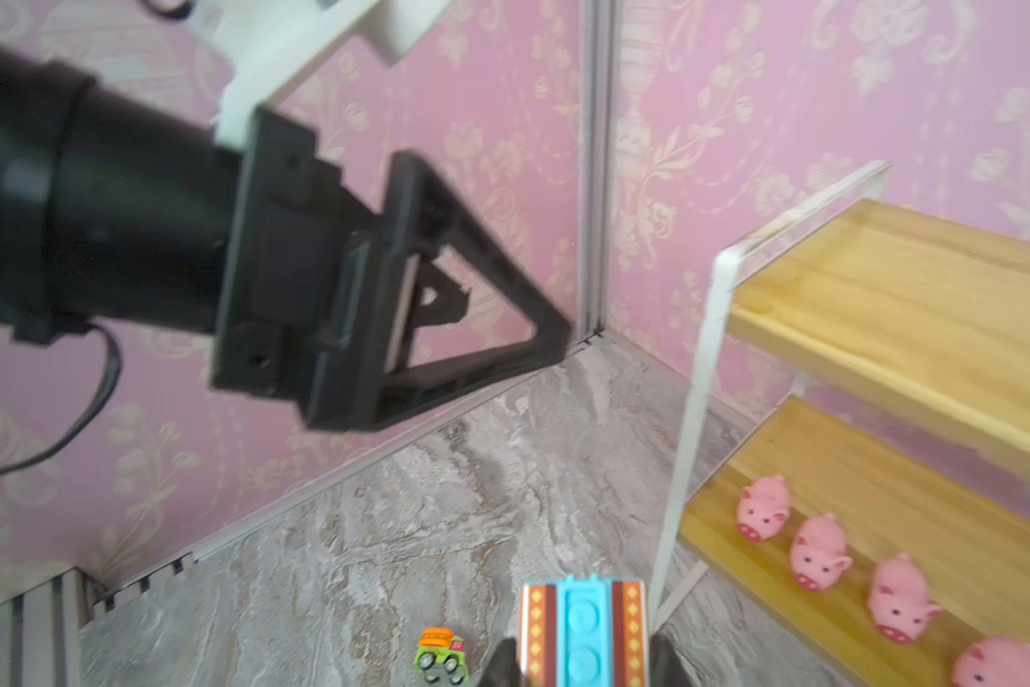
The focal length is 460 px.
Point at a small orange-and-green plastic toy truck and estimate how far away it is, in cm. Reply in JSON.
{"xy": [441, 653], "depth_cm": 40.6}
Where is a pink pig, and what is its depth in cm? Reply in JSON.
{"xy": [997, 679], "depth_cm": 24.5}
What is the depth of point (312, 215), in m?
0.113
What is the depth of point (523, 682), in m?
0.086
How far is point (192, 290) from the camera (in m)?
0.122
